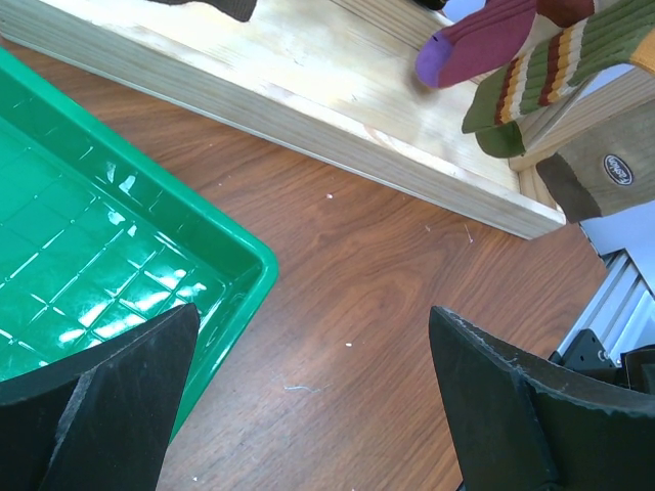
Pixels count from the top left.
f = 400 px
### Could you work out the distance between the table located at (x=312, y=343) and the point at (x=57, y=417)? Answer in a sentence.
My estimate is 26.4 cm.

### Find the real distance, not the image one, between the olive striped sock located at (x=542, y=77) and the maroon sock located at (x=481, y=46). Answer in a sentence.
The distance is about 10.8 cm.

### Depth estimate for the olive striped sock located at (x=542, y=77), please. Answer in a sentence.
I'd say 33.1 cm.

